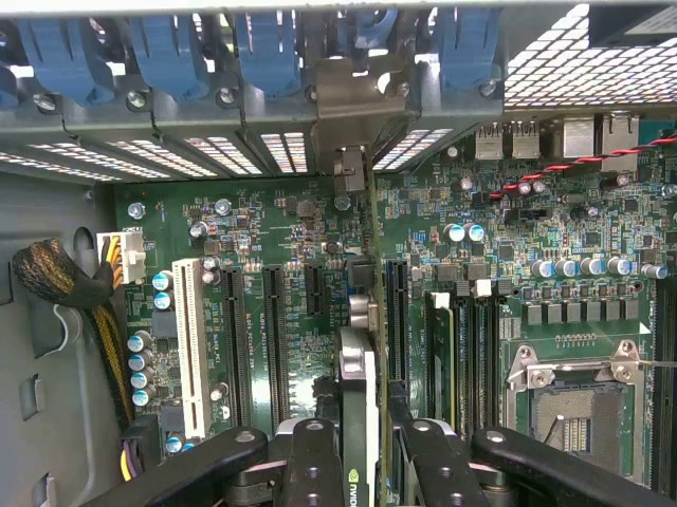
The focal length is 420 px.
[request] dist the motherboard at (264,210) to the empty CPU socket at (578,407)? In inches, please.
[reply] 7.6 inches
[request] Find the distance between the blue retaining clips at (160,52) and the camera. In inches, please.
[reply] 3.1 inches
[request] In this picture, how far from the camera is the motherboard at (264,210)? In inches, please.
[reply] 8.0 inches
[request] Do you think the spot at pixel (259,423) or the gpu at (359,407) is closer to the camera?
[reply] the gpu at (359,407)
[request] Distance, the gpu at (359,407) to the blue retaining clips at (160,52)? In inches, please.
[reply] 4.3 inches
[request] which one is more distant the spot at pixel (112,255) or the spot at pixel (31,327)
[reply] the spot at pixel (112,255)
